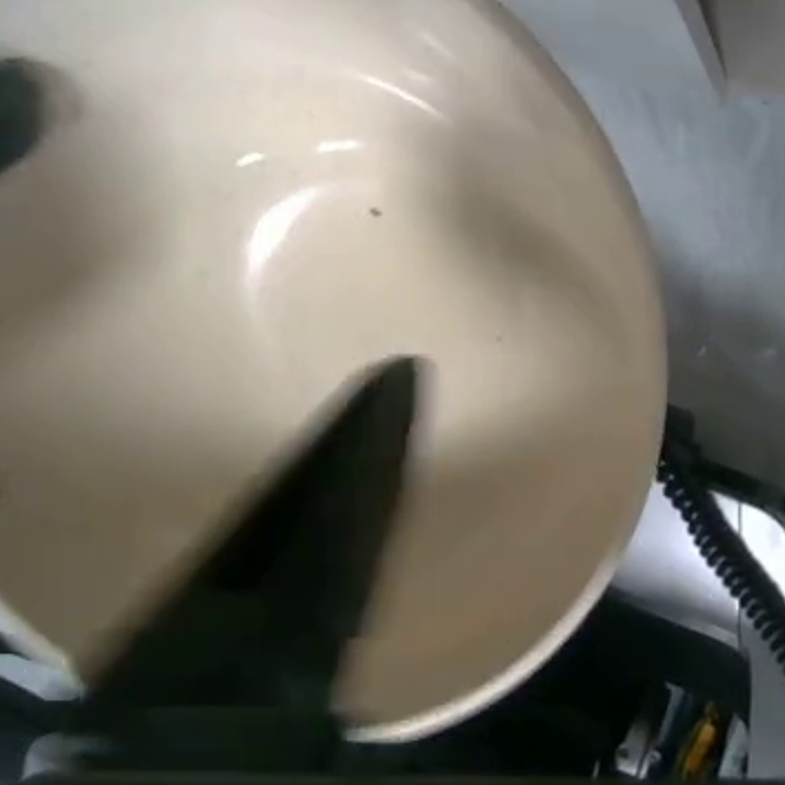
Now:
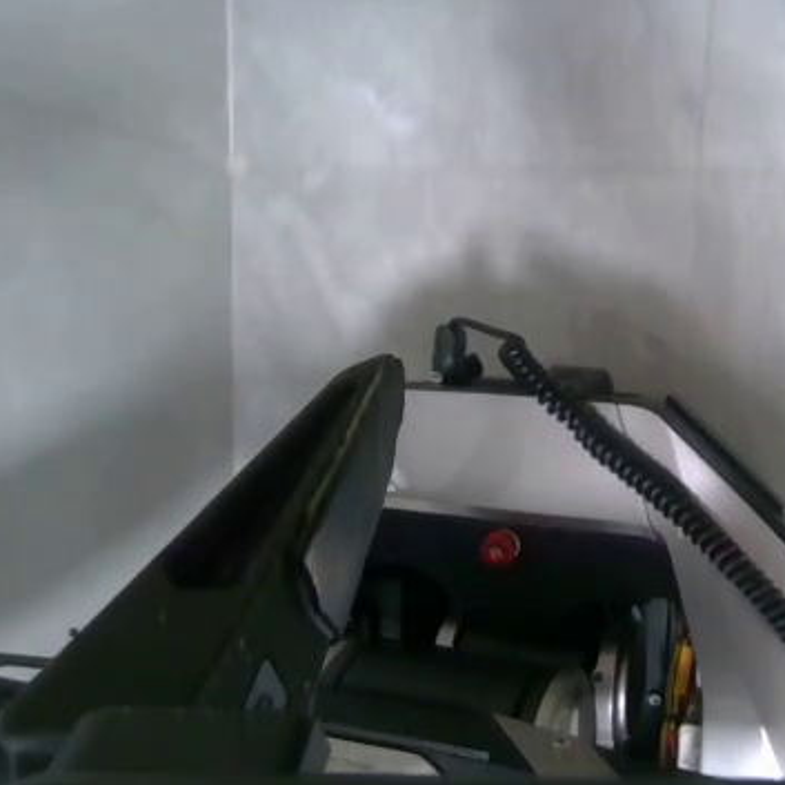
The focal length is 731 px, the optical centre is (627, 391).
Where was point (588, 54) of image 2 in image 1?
[742, 137]
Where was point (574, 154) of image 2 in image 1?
[697, 238]
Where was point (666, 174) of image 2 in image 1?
out of view
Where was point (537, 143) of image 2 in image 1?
[659, 214]
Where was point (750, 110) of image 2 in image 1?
out of view
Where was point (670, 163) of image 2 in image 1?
out of view
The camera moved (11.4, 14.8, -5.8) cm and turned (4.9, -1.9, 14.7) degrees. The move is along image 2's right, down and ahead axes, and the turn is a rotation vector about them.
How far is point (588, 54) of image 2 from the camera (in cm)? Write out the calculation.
Same point in image 1: (742, 137)
Lens distortion: small
Without the rotation = (742, 137) rotated by (-4.9, 1.9, -14.7) degrees = (704, 180)
Shift in y = 180 - 54 = 126 px
Pixels from centre = 180 - 391 = -211 px
Depth = (focal length · move down - pixels from centre · move ahead) / shift = (731 · 14.8 - (-211) · (-5.8)) / 126 = (10818.8 - 1223.8) / 126 = 9595 / 126 = 76.2 cm
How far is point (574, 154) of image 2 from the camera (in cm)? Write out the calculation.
Same point in image 1: (697, 238)
Lens distortion: small
Without the rotation = (697, 238) rotated by (-4.9, 1.9, -14.7) degrees = (687, 286)
Shift in y = 286 - 154 = 132 px
Pixels from centre = 286 - 391 = -105 px
Depth = (focal length · move down - pixels from centre · move ahead) / shift = (731 · 14.8 - (-105) · (-5.8)) / 132 = (10818.8 - 609) / 132 = 10209.8 / 132 = 77.3 cm
